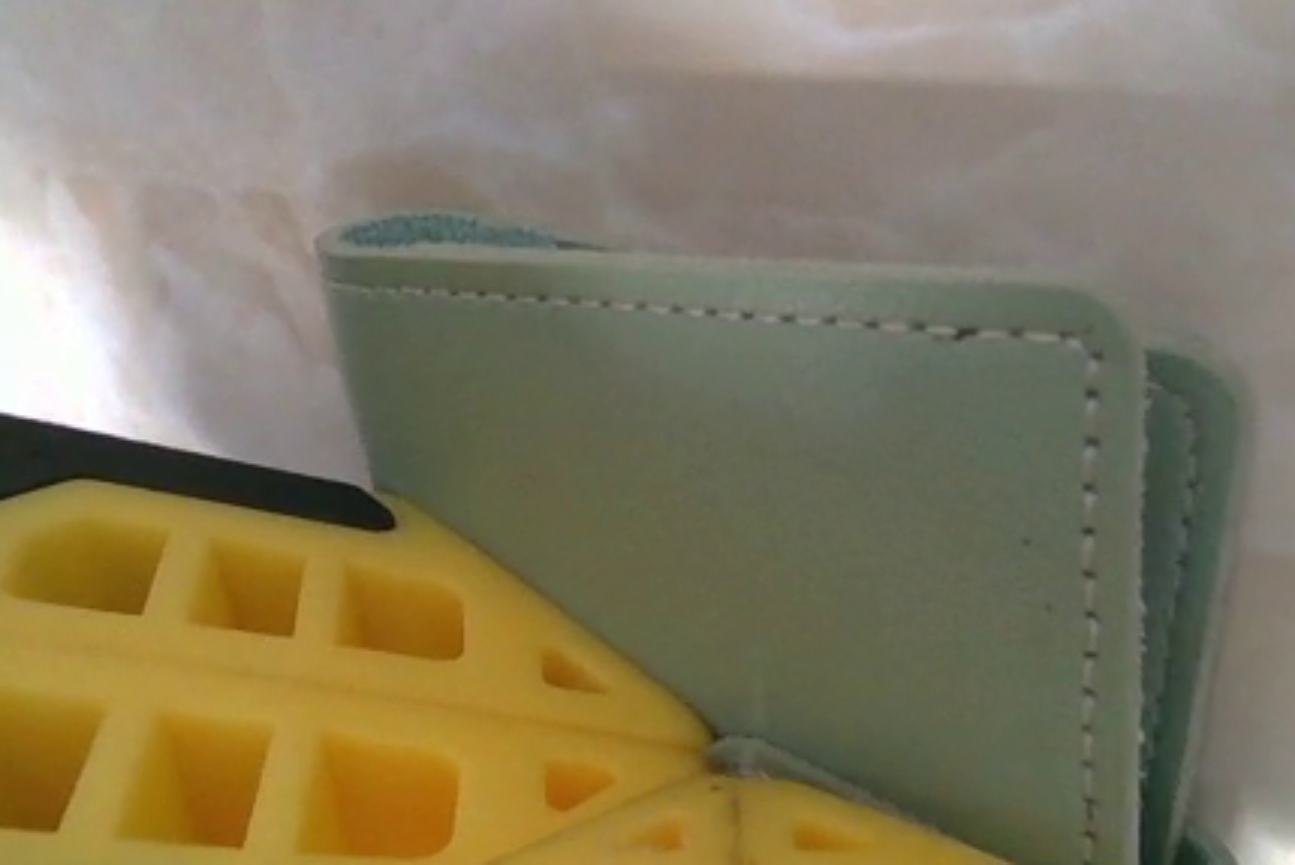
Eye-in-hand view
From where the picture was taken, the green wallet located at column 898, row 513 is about 7.3 centimetres away.
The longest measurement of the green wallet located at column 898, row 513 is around 7.3 centimetres.
